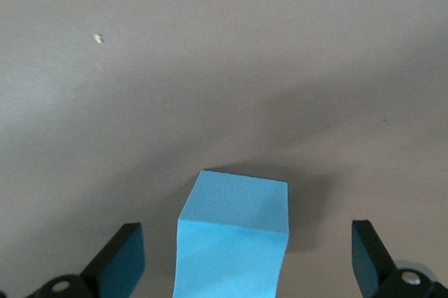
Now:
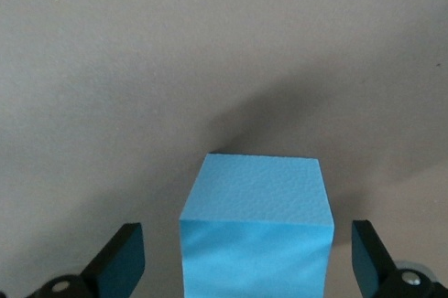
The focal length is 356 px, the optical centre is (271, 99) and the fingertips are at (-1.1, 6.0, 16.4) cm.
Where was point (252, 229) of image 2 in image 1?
[231, 233]
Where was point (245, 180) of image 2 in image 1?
[228, 194]
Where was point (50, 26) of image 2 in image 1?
[92, 62]
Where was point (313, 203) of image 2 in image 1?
[277, 216]
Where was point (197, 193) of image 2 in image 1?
[192, 201]
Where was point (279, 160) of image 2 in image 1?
[257, 180]
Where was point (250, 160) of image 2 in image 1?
[234, 178]
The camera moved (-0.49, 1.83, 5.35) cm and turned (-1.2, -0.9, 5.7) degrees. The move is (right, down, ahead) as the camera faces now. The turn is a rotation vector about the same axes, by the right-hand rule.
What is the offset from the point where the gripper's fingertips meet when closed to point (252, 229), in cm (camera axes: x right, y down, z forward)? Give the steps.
Same point in image 1: (231, 233)
Lens distortion: small
With the camera's turn undone = (231, 233) rotated by (1.2, 0.9, -5.7) degrees = (250, 227)
Shift in x = 250 − 252 = -2 px, too small to triangulate
Depth ≈ 13.2 cm
Right of the camera = (x − centre x) × depth / focal length = (252 − 271) × 13.2 / 356 = -0.7 cm
Down from the camera = (y − centre y) × depth / focal length = (229 − 99) × 13.2 / 356 = 4.8 cm
From the fingertips = (right, down, depth) − fingertips = (-0.7, 4.8, 13.2) − (-1.1, 6.0, 16.4) = (0.4, -1.2, -3.2) cm
Would the fingertips close on that exact spot? maybe
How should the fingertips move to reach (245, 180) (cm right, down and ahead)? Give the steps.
Same point in image 1: (228, 194)
Lens distortion: small
With the camera's turn undone = (228, 194) rotated by (1.2, 0.9, -5.7) degrees = (243, 189)
Shift in y = 189 − 180 = 9 px, too small to triangulate
Depth ≈ 16.0 cm
Right of the camera = (x − centre x) × depth / focal length = (245 − 271) × 16.0 / 356 = -1.2 cm
Down from the camera = (y − centre y) × depth / focal length = (180 − 99) × 16.0 / 356 = 3.6 cm
From the fingertips = (right, down, depth) − fingertips = (-1.2, 3.6, 16.0) − (-1.1, 6.0, 16.4) = (-0.1, -2.4, -0.4) cm
Would the fingertips close on that exact spot? no
